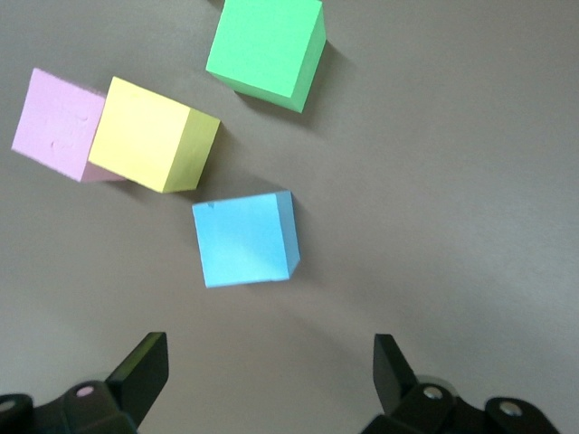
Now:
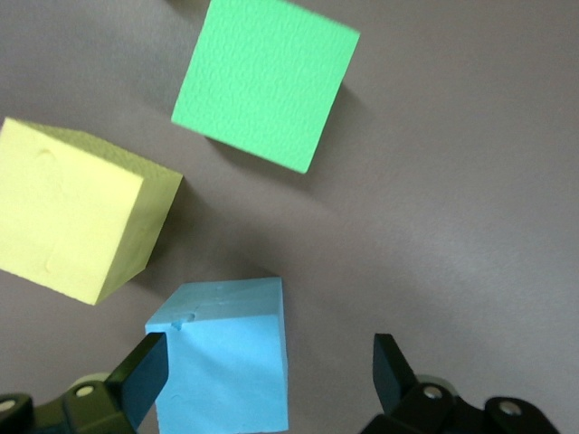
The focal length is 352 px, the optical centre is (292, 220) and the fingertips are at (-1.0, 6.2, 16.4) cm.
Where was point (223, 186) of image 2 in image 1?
[248, 128]
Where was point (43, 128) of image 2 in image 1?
[133, 83]
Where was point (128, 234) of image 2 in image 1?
[181, 149]
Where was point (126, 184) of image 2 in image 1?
[180, 113]
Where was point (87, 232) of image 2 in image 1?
[157, 145]
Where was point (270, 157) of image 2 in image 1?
[268, 89]
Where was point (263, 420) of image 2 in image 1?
[272, 272]
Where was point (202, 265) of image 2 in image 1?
[235, 185]
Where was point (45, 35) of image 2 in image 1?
[132, 31]
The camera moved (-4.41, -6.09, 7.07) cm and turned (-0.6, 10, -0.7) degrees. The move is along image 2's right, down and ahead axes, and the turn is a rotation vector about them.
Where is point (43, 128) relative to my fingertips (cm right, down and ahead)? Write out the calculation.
Match in image 1: (133, 83)
Lens distortion: small
Corrected for the turn = (133, 83) rotated by (0.6, -10, 0.7) degrees = (53, 62)
Shift in y = 62 - 128 = -66 px
Pixels from centre = 62 - 220 = -158 px
Depth = (focal length * move down - pixels from centre * move ahead) / shift = (352 * (-6.09) - (-158) * 7.07) / (-66) = (-2143.68 - (-1117.06)) / (-66) = -1026.62 / (-66) = 15.6 cm
Right of the camera = (x - centre x) * depth / focal length = (43 - 292) * 15.6 / 352 = -11.0 cm
Down from the camera = (y - centre y) * depth / focal length = (128 - 220) * 15.6 / 352 = -4.1 cm
Offset = (right, down, depth) - fingertips = (-11.0, -4.1, 15.6) - (-1.0, 6.2, 16.4) = (-10.0, -10.3, -0.8) cm
Between the fingers? no
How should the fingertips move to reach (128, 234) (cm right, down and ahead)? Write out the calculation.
Match in image 1: (181, 149)
Lens distortion: small
Corrected for the turn = (181, 149) rotated by (0.6, -10, 0.7) degrees = (109, 138)
Shift in y = 138 - 234 = -96 px
Pixels from centre = 138 - 220 = -82 px
Depth = (focal length * move down - pixels from centre * move ahead) / shift = (352 * (-6.09) - (-82) * 7.07) / (-96) = (-2143.68 - (-579.74)) / (-96) = -1563.94 / (-96) = 16.3 cm
Right of the camera = (x - centre x) * depth / focal length = (128 - 292) * 16.3 / 352 = -7.6 cm
Down from the camera = (y - centre y) * depth / focal length = (234 - 220) * 16.3 / 352 = 0.6 cm
Offset = (right, down, depth) - fingertips = (-7.6, 0.6, 16.3) - (-1.0, 6.2, 16.4) = (-6.6, -5.6, -0.1) cm
Between the fingers? no
